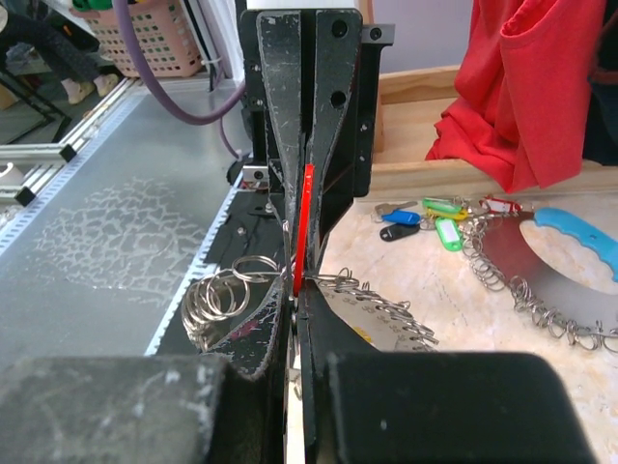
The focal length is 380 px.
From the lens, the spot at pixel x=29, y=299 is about 505 mm away.
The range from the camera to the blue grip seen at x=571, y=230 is 403 mm.
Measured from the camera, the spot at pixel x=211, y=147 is 656 mm away.
